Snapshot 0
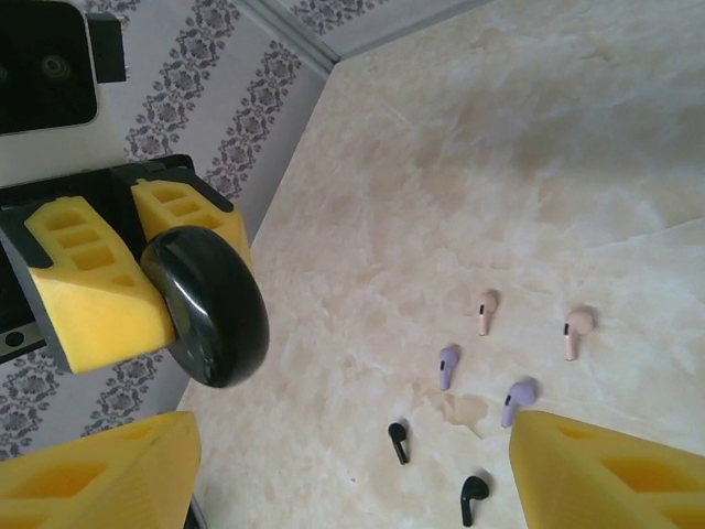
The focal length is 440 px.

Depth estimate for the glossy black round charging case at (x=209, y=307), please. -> about 109 mm
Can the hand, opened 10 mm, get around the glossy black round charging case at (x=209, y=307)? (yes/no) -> no
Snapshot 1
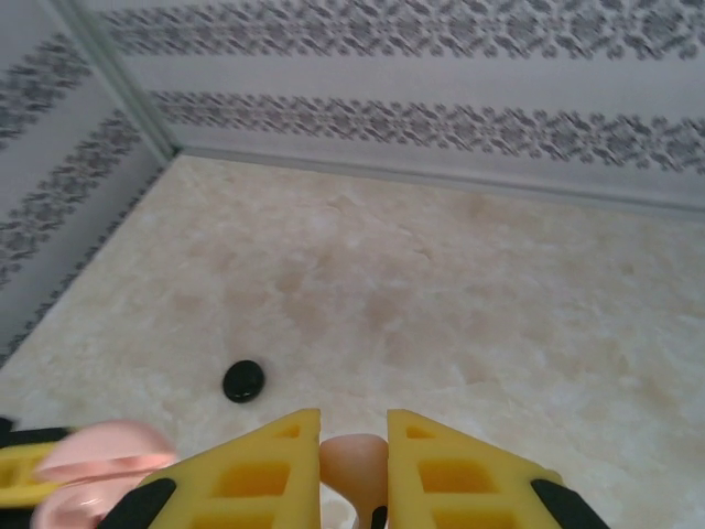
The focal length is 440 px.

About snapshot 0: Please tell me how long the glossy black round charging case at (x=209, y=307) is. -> about 46 mm
